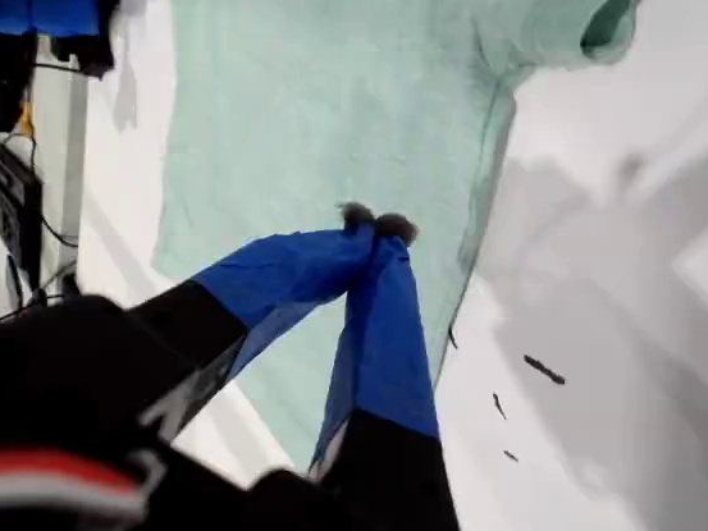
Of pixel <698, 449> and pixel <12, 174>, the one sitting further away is pixel <12, 174>.
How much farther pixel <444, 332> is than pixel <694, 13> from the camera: 75 millimeters.
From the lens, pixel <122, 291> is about 546 millimeters away.
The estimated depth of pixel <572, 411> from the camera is 220 millimeters.
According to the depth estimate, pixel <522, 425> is 235 millimeters from the camera.
